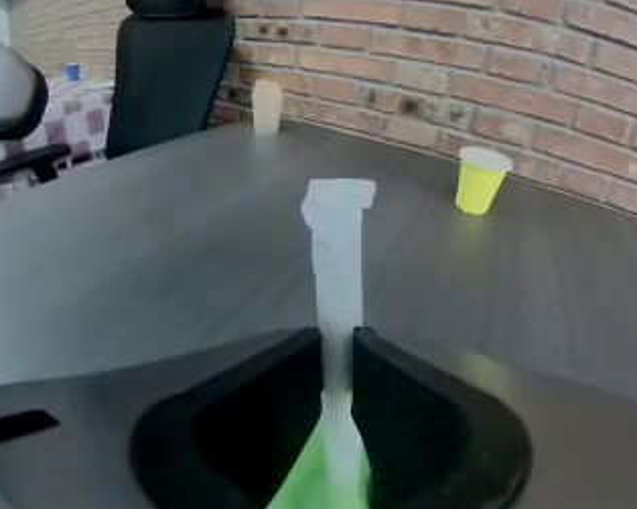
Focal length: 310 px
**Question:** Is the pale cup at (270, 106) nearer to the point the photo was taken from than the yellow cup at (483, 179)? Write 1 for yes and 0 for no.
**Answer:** 0

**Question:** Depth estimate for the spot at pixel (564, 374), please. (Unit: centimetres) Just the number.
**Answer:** 20.0

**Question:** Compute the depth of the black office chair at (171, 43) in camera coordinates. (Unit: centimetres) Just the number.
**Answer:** 58.8

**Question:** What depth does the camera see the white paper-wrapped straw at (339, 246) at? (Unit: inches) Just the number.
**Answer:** 4.1

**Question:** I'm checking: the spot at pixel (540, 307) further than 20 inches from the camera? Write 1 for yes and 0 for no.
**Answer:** 0

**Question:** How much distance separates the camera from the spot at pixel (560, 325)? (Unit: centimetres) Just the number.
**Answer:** 23.6

